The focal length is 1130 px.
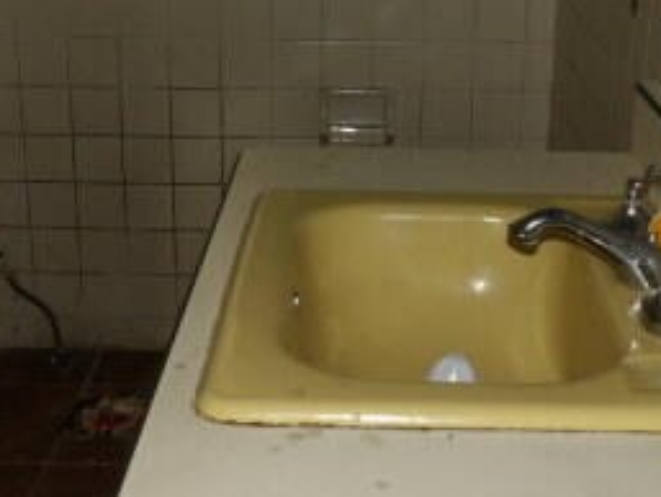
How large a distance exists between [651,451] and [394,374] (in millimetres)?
468

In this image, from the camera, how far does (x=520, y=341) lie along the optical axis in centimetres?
137

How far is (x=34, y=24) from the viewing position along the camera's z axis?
8.51 ft

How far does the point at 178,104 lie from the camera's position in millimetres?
2658

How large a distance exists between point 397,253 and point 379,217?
0.16 feet

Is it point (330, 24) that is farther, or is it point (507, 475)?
point (330, 24)

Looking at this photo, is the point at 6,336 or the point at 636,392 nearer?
the point at 636,392

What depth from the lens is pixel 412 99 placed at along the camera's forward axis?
2.65 m

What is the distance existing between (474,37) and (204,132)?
67cm

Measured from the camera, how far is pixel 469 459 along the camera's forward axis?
899 mm

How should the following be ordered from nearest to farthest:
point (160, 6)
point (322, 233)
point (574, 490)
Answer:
1. point (574, 490)
2. point (322, 233)
3. point (160, 6)

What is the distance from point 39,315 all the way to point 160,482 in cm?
209

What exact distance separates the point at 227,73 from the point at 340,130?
29cm

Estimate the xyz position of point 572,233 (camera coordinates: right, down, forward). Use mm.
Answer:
(243, -16, 1137)

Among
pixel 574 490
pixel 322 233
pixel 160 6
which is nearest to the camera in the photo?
pixel 574 490

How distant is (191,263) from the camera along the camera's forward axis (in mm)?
2811

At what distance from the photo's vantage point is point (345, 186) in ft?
4.85

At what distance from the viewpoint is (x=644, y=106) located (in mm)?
1553

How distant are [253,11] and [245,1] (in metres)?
0.03

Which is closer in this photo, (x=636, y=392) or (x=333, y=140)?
(x=636, y=392)

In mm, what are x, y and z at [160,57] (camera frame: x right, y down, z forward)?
(-394, -443, 2618)

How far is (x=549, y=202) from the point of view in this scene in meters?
1.43

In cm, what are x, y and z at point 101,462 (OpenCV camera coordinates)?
(-48, 44, 245)
